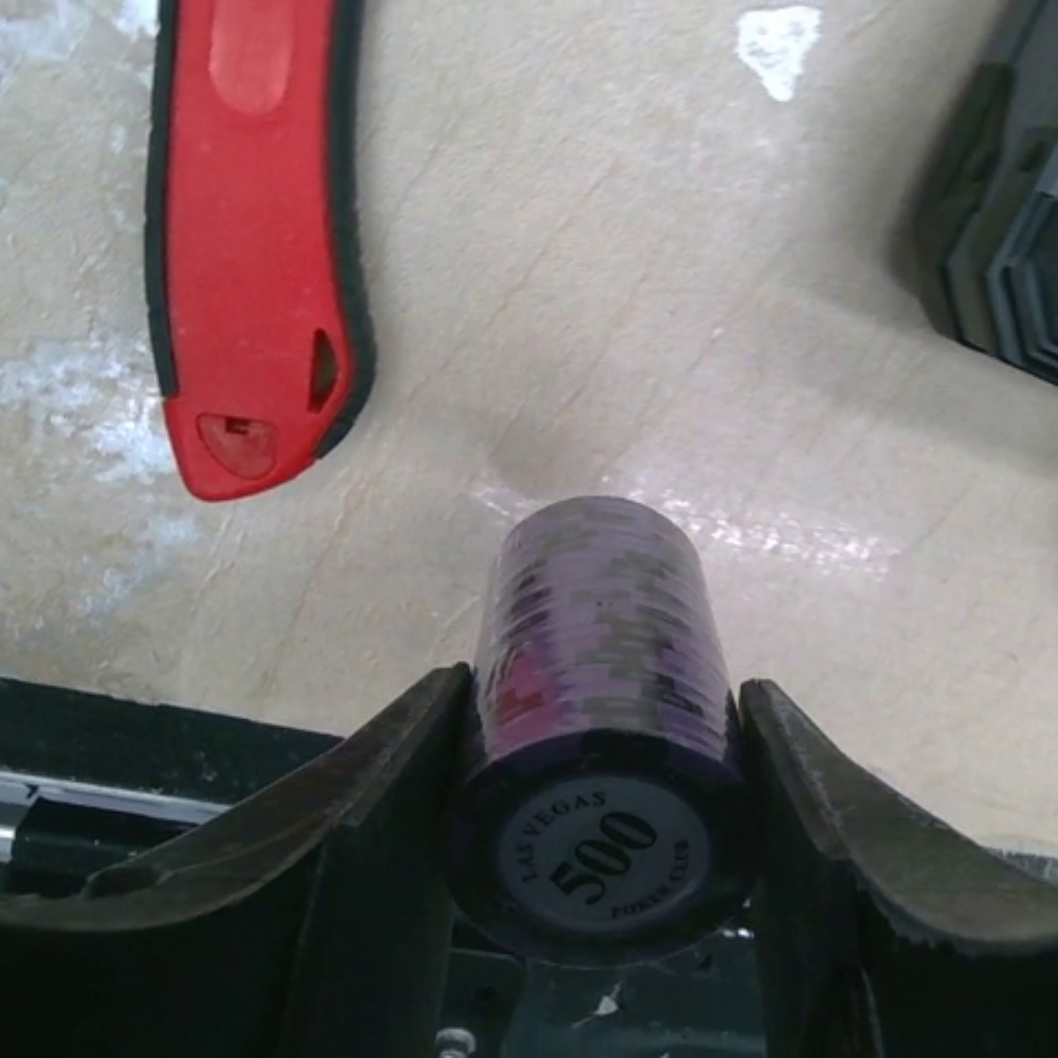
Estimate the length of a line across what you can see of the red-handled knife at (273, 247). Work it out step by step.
Real span ≈ 3.6 cm
Edge pixels: (147, 252), (356, 244)
Span in pixels = √((356 − 147)² + (252 − 244)²) = 209 px
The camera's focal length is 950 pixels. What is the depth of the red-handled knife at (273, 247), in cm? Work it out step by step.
Distance from the camera = focal length × real span / span in pixels = 950 × 3.6 / 209 = 16.4 cm
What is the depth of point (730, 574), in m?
0.24
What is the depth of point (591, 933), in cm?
12.2
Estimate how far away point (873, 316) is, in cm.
21.5
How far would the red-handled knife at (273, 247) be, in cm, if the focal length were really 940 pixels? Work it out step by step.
Distance from the camera = focal length × real span / span in pixels = 940 × 3.6 / 209 = 16.2 cm
